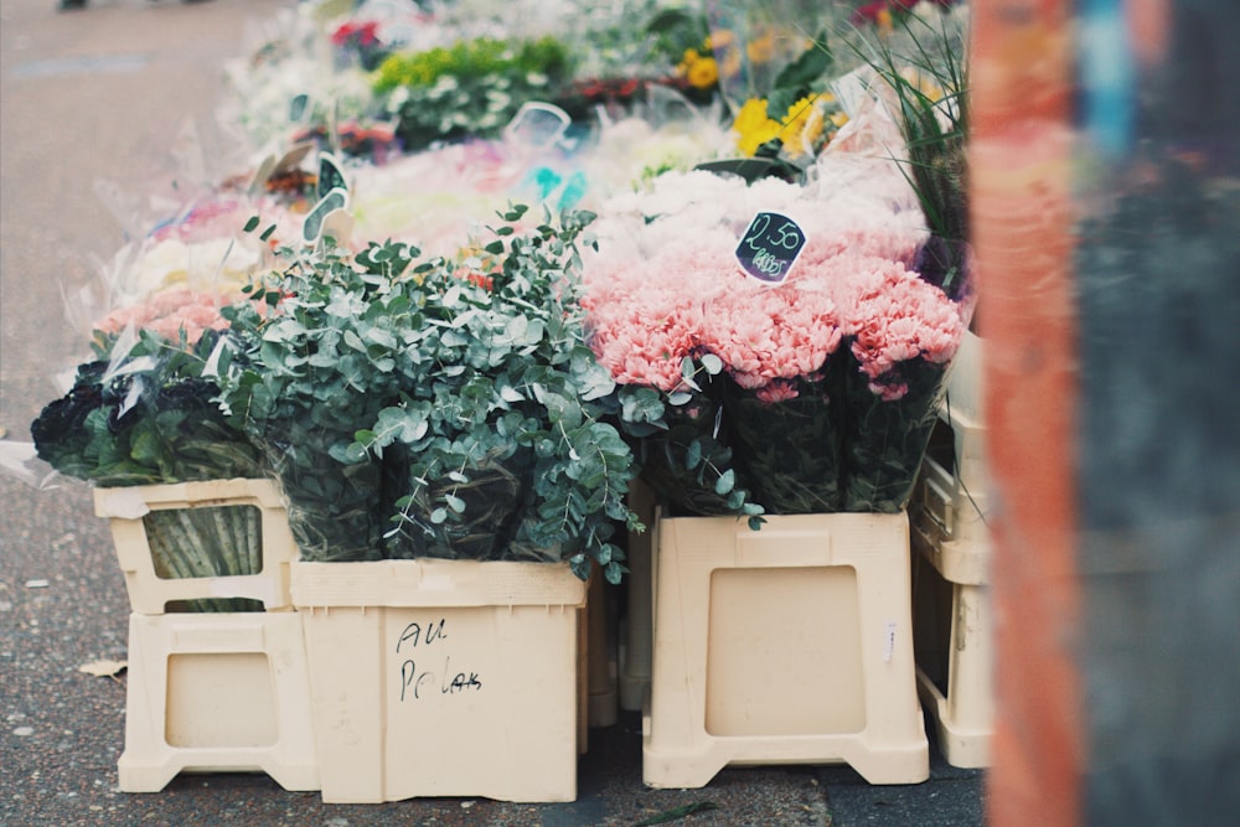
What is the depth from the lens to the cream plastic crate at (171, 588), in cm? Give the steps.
Edge pixels: (115, 551), (296, 545)
Real span across the line of sight ≈ 34.4 cm
Span in pixels = √((296 − 115)² + (551 − 545)²) = 181 px
Focal length ≈ 1380 px
Distance from the camera = focal length × real span / span in pixels = 1380 × 34.4 / 181 = 262.3 cm
